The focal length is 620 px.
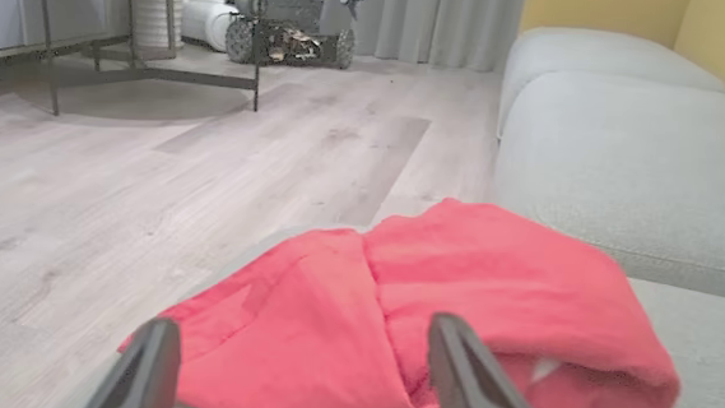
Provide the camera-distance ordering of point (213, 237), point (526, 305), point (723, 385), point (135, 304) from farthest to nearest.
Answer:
1. point (213, 237)
2. point (135, 304)
3. point (723, 385)
4. point (526, 305)

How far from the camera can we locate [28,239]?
1232mm

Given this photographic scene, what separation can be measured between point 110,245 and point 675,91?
1234mm

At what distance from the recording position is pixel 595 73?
1652 millimetres

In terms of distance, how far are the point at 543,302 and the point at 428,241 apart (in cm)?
7.4

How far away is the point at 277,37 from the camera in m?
3.310

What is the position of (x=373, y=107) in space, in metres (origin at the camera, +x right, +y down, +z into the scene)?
(0.041, -0.388, 2.638)

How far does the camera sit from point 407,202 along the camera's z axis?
1651mm

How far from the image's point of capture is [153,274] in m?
1.155

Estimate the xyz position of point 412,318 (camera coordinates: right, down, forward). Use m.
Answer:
(0.021, 0.048, 0.263)

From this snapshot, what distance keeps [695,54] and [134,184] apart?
199.7 centimetres

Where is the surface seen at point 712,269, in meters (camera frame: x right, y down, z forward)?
(0.351, 0.068, 0.654)

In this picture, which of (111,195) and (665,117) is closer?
(665,117)

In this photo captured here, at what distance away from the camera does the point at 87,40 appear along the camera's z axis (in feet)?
8.640

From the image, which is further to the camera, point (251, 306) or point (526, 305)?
point (251, 306)

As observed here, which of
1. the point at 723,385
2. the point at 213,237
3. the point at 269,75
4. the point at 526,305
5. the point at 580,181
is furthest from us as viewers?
the point at 269,75

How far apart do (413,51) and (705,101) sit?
263.4 centimetres

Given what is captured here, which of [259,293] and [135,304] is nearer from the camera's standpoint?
[259,293]

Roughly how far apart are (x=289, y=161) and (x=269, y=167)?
0.336 feet

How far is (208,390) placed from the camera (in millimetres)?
288

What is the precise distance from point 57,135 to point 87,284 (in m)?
0.958

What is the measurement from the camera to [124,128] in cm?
198.8

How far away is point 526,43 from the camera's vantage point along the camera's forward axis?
2.449m
